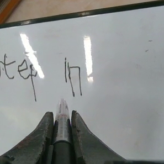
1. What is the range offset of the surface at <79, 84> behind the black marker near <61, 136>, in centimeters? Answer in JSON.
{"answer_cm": 16.3}
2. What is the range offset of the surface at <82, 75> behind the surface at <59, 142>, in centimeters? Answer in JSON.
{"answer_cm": 16.6}
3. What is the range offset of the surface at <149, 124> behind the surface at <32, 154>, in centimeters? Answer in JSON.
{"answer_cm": 17.2}
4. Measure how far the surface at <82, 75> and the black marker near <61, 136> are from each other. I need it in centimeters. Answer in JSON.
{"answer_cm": 16.4}
